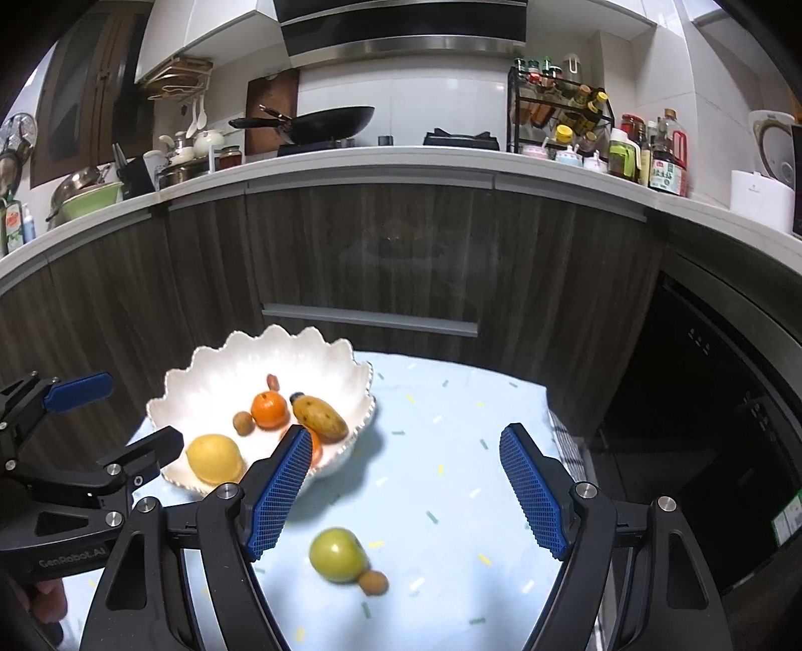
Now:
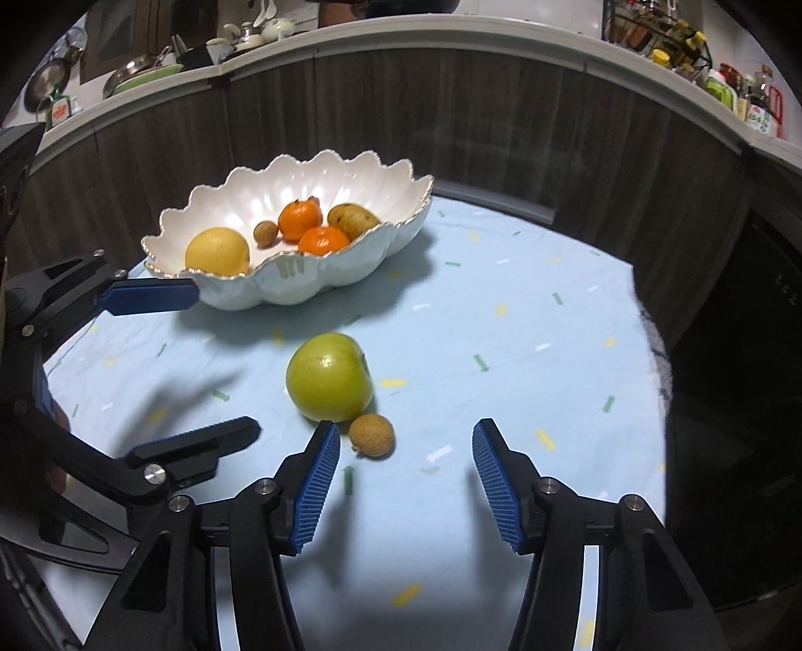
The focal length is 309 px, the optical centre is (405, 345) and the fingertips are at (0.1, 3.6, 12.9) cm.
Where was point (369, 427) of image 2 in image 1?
[371, 580]
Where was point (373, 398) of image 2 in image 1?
[368, 561]
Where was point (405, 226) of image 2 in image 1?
[360, 431]
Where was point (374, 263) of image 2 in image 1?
[345, 460]
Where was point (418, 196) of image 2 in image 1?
[361, 380]
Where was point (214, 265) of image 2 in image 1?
[217, 472]
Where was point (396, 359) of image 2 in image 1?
[374, 526]
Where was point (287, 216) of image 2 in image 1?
[258, 408]
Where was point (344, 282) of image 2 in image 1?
[325, 475]
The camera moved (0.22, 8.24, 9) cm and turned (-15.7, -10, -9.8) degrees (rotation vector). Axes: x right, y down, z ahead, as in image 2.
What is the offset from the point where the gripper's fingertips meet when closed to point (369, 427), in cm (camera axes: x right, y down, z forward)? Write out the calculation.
Same point in image 1: (371, 580)
Lens distortion: too large to triangulate
Depth by eye ≈ 14.9 cm
Right of the camera ≈ -1.8 cm
Down from the camera ≈ 4.1 cm
From the fingertips = (right, down, depth) − fingertips = (-1.8, 4.1, 14.9) − (0.1, 3.6, 12.9) = (-1.9, 0.5, 2.0) cm
Between the fingers? no
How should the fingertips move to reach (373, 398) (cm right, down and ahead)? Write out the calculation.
Same point in image 1: (368, 561)
Lens distortion: too large to triangulate
Depth by eye ≈ 18.1 cm
Right of the camera = (x − centre x) × depth ÷ focal length = (373 − 405) × 18.1 ÷ 309 = -1.9 cm
Down from the camera = (y − centre y) × depth ÷ focal length = (398 − 345) × 18.1 ÷ 309 = 3.1 cm
From the fingertips = (right, down, depth) − fingertips = (-1.9, 3.1, 18.1) − (0.1, 3.6, 12.9) = (-2.0, -0.5, 5.2) cm
Between the fingers? no
